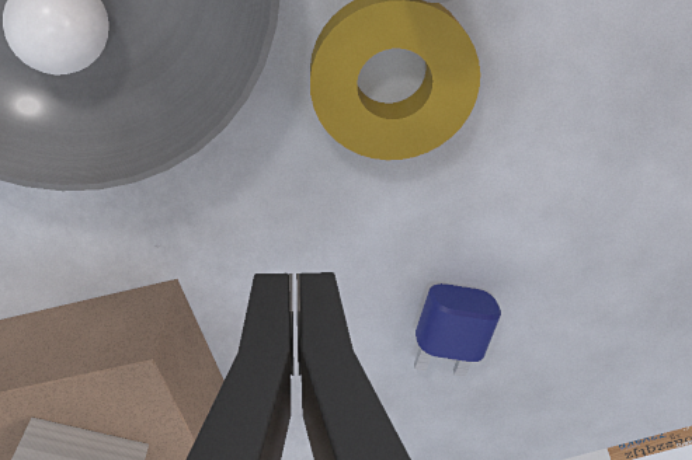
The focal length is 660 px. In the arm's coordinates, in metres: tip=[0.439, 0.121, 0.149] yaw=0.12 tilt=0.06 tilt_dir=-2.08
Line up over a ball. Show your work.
Ball: pixel (55, 24)
Spot straight below the gripper: (303, 84)
Gap right in the picture: about -0.091 m
Gap up in the picture: about 0.040 m
Picture right, in the arm's axes = (cos(yaw), sin(yaw)) = (cos(0.12), sin(0.12)) = (0.993, 0.120)
Picture up, in the arm's axes = (-sin(yaw), cos(yaw)) = (-0.120, 0.993)
Move = gap right * picture right + gap up * picture up = -0.091 * (0.993, 0.120) + 0.040 * (-0.120, 0.993) = (-0.095, 0.029) m
Goal = tip + move = (0.439, 0.121) + (-0.095, 0.029) = (0.344, 0.150) m
Distance to move = sqrt((-0.095)^2 + 0.029^2) = 0.099 m
Already lined up (within 0.02 m)? 0.099 >= 0.02, so no
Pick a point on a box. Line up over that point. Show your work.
Box: pixel (77, 380)
Spot straight below the gripper: (303, 84)
Gap right in the picture: about -0.103 m
Gap up in the picture: about -0.121 m
Picture right, in the arm's axes = (cos(yaw), sin(yaw)) = (cos(0.12), sin(0.12)) = (0.993, 0.120)
Picture up, in the arm's axes = (-sin(yaw), cos(yaw)) = (-0.120, 0.993)
Move = gap right * picture right + gap up * picture up = -0.103 * (0.993, 0.120) + (-0.121) * (-0.120, 0.993) = (-0.088, -0.133) m
Goal = tip + move = (0.439, 0.121) + (-0.088, -0.133) = (0.351, -0.012) m
Distance to move = sqrt((-0.088)^2 + (-0.133)^2) = 0.159 m
Already lined up (within 0.02 m)? 0.159 >= 0.02, so no
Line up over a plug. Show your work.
Plug: pixel (455, 326)
Spot straight below the gripper: (303, 84)
Gap right in the picture: about 0.075 m
Gap up in the picture: about -0.120 m
Picture right, in the arm's axes = (cos(yaw), sin(yaw)) = (cos(0.12), sin(0.12)) = (0.993, 0.120)
Picture up, in the arm's axes = (-sin(yaw), cos(yaw)) = (-0.120, 0.993)
Move = gap right * picture right + gap up * picture up = 0.075 * (0.993, 0.120) + (-0.120) * (-0.120, 0.993) = (0.089, -0.110) m
Goal = tip + move = (0.439, 0.121) + (0.089, -0.110) = (0.528, 0.011) m
Distance to move = sqrt(0.089^2 + (-0.110)^2) = 0.141 m
Already lined up (within 0.02 m)? 0.141 >= 0.02, so no
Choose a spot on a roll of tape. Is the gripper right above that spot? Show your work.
Roll of tape: pixel (409, 115)
Spot straight below the gripper: (303, 84)
Gap right in the picture: about 0.046 m
Gap up in the picture: about -0.008 m
Picture right, in the arm's axes = (cos(yaw), sin(yaw)) = (cos(0.12), sin(0.12)) = (0.993, 0.120)
Picture up, in the arm's axes = (-sin(yaw), cos(yaw)) = (-0.120, 0.993)
Move = gap right * picture right + gap up * picture up = 0.046 * (0.993, 0.120) + (-0.008) * (-0.120, 0.993) = (0.047, -0.002) m
Goal = tip + move = (0.439, 0.121) + (0.047, -0.002) = (0.486, 0.119) m
Distance to move = sqrt(0.047^2 + (-0.002)^2) = 0.047 m
Lined up (within 0.02 m)? 0.047 >= 0.02, so no
